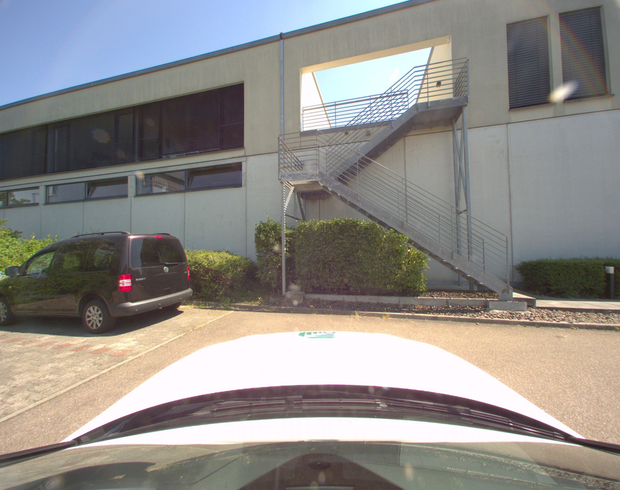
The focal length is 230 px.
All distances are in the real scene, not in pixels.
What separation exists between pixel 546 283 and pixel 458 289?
2.03m

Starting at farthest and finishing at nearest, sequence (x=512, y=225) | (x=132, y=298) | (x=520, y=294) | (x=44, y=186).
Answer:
(x=44, y=186), (x=512, y=225), (x=520, y=294), (x=132, y=298)

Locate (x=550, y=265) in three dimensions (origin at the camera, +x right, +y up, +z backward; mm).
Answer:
(5671, -529, -5561)

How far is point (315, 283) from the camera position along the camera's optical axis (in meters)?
5.88

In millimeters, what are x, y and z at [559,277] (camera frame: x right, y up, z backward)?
(5841, -789, -5521)

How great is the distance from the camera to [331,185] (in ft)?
19.3

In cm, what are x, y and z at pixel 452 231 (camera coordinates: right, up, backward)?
(375, 32, -631)

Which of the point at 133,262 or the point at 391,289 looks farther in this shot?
the point at 391,289

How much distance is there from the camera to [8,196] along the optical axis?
12.6m

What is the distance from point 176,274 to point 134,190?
7858 millimetres

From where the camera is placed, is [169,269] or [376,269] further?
[376,269]

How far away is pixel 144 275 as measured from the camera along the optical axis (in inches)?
176

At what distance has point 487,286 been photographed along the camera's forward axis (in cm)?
499

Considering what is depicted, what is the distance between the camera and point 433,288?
6460mm

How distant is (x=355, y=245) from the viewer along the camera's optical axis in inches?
220

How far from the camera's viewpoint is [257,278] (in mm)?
7733

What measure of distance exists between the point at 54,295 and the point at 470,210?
10.3m

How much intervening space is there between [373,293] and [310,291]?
1.74m

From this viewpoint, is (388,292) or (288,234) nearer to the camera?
(388,292)

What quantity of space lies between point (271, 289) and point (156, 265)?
2990mm

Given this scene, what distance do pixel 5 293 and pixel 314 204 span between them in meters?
7.95

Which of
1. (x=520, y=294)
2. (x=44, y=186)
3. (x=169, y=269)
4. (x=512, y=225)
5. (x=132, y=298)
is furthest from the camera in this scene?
(x=44, y=186)

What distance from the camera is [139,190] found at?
10.6 m
